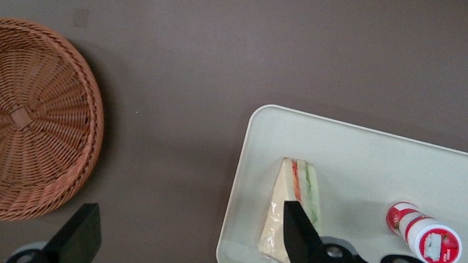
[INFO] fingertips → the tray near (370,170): 38.6 cm
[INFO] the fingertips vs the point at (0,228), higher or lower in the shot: higher
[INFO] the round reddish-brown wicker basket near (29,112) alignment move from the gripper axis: left 27.4 cm / down 3.2 cm
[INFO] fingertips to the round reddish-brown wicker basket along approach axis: 32.2 cm
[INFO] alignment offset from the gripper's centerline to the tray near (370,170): right 24.5 cm / down 10.9 cm
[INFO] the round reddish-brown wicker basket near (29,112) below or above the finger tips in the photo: above
